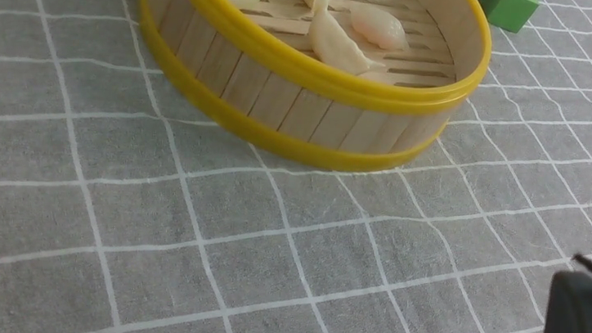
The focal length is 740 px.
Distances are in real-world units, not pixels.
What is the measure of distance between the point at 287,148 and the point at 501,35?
329 mm

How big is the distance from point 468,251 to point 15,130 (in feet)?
0.877

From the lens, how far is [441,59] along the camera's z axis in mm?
503

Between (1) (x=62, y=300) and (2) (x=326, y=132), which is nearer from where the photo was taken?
(1) (x=62, y=300)

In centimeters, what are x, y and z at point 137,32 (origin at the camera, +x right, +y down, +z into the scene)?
(-9.5, -8.1, 45.1)

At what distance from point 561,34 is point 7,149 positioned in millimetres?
559

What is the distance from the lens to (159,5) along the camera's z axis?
0.430 meters

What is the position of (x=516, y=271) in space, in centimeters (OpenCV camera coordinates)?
(14.0, 6.6, 46.3)

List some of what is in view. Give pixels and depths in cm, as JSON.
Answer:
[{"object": "steamer", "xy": [269, 98], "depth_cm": 39.8}]

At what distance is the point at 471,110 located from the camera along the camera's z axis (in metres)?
0.559

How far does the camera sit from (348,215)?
0.427 metres

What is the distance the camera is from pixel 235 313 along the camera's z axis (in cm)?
35.2

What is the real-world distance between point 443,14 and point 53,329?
344 mm

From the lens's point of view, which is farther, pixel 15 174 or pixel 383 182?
pixel 383 182

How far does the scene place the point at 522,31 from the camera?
0.685 m

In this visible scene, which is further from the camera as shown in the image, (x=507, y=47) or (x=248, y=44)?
(x=507, y=47)

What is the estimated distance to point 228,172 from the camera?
406 mm

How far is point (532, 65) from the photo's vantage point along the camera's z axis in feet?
2.142
